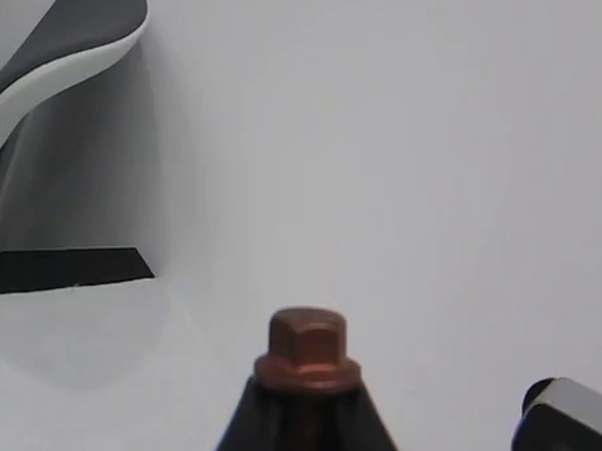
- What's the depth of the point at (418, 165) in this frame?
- Looks like 56 centimetres.
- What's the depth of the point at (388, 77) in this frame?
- Looks like 57 centimetres.
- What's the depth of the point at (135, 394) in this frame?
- Looks like 58 centimetres.
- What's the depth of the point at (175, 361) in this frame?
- Looks like 65 centimetres.
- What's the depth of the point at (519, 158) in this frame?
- Looks like 52 centimetres.
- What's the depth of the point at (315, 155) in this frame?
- Looks like 61 centimetres.
